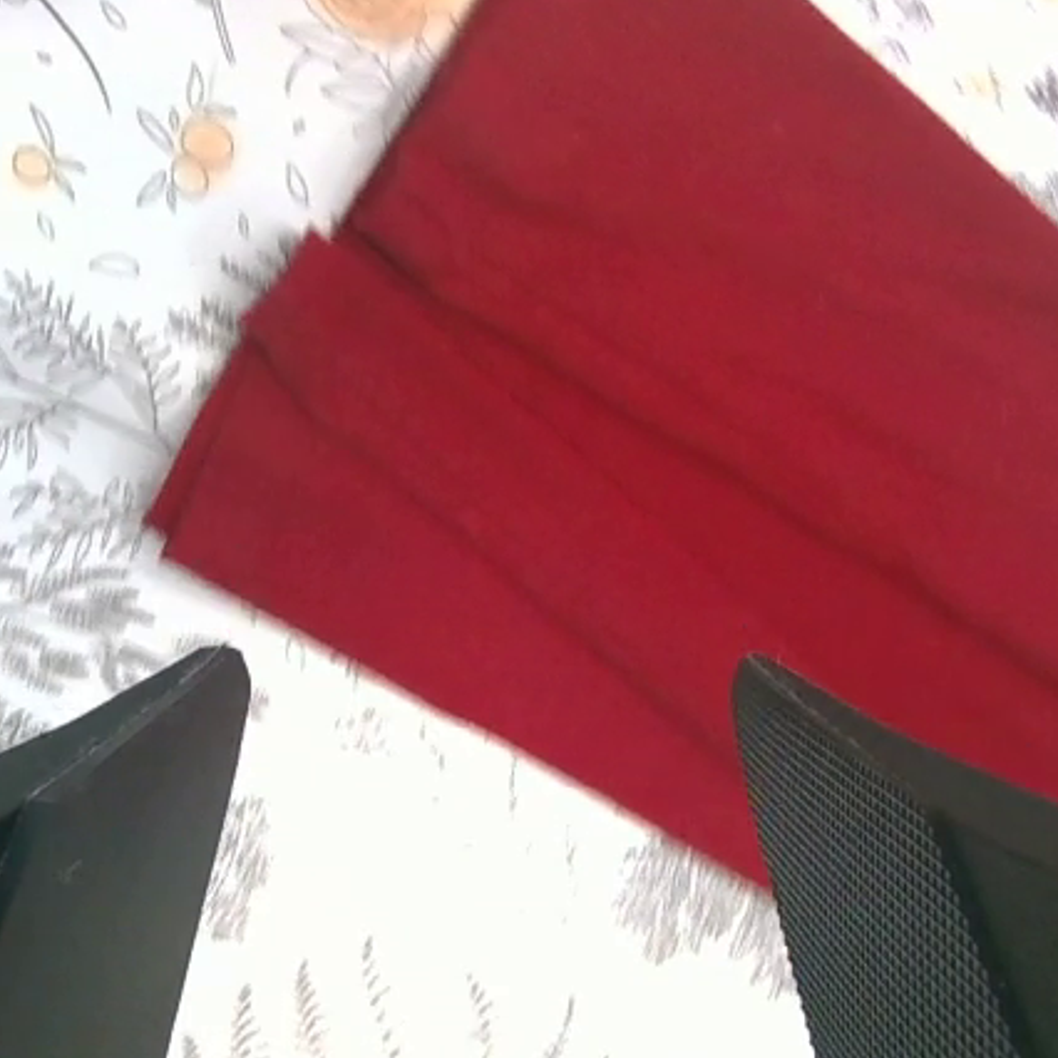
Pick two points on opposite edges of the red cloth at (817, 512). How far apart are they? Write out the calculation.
Actual span ≈ 23.3 cm
Edge pixels: (650, 817), (1001, 180)
Span in the image = √((1001 - 650)² + (817 - 180)²) = 727 px
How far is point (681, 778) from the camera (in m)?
0.31
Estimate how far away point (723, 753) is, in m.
0.31
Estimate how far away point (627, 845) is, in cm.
30.9
